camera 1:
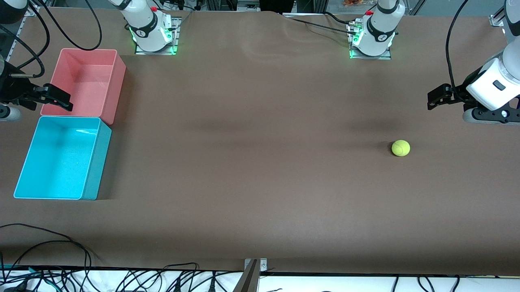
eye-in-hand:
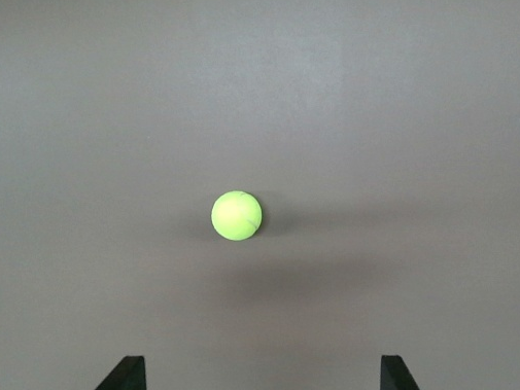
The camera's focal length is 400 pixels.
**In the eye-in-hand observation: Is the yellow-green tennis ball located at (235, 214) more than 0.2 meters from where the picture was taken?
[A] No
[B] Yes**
B

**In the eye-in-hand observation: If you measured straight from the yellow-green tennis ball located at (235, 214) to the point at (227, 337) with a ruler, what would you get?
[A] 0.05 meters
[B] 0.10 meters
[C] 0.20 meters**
C

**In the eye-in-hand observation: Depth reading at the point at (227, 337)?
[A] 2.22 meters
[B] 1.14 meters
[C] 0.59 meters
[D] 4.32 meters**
C

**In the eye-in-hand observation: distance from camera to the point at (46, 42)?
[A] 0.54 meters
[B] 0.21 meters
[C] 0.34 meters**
A

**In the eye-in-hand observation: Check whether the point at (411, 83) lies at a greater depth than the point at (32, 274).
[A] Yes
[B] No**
B

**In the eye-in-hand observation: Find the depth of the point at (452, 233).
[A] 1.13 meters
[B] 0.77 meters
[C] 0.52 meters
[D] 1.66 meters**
C

